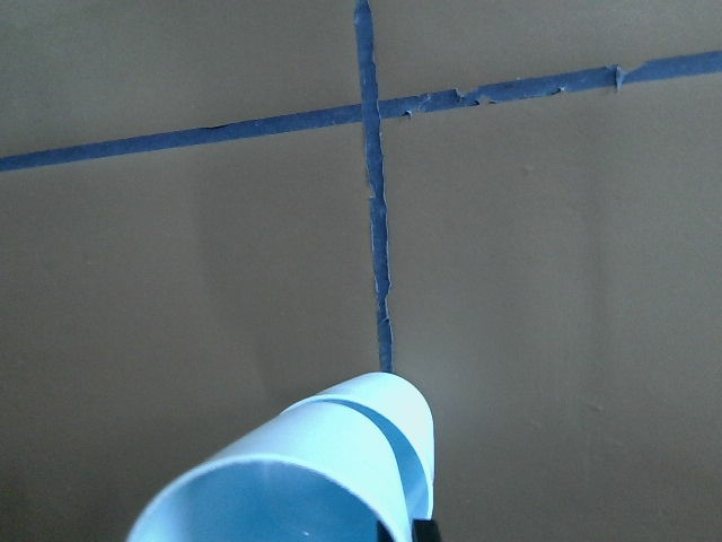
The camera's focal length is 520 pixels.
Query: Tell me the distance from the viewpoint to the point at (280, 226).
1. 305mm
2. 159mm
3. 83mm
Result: 1
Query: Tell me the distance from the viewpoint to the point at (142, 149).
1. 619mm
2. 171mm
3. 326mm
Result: 3
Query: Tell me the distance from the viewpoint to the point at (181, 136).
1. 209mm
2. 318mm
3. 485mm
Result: 2
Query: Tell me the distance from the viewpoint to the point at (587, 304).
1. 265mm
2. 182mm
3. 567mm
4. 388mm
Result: 1
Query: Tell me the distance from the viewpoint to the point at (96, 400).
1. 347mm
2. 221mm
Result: 1
